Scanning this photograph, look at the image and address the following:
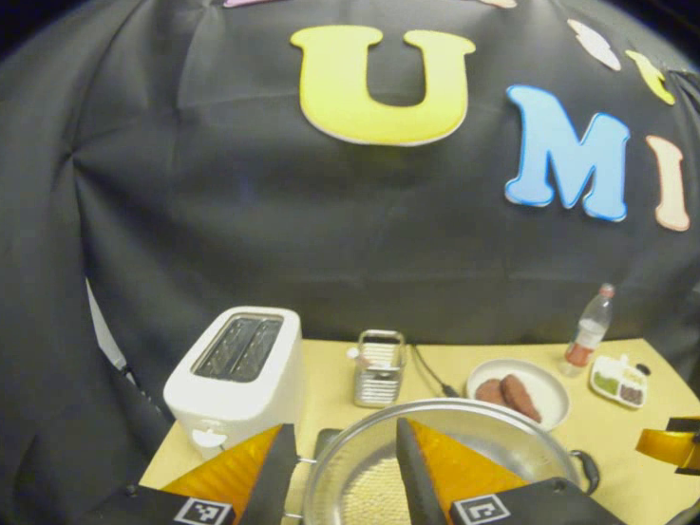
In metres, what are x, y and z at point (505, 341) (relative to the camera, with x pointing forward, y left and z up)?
(0.631, -0.373, -0.202)

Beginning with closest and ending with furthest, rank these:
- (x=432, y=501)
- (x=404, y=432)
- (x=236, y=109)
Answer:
(x=432, y=501), (x=404, y=432), (x=236, y=109)

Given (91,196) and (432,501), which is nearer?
(432,501)

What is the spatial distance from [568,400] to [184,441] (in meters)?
0.671

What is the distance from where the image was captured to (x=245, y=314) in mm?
439

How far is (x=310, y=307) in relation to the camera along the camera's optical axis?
0.606 metres

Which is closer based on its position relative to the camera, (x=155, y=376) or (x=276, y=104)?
(x=276, y=104)

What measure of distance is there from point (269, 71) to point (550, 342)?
0.918 meters

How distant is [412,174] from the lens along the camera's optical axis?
51.4cm

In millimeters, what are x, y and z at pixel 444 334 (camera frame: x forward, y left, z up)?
(627, -208, -176)

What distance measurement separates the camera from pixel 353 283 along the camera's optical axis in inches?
23.04

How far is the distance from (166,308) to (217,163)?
38.0cm

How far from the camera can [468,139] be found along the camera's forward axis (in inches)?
19.25

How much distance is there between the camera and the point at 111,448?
366 millimetres

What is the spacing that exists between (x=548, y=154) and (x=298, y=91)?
19.68 inches

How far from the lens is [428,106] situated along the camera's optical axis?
46.8 centimetres

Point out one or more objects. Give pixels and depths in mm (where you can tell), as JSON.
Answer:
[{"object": "silver pot", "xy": [368, 508]}, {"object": "white toaster", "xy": [239, 376], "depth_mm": 296}, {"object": "wire basket", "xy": [380, 366]}]

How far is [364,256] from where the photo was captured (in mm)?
566
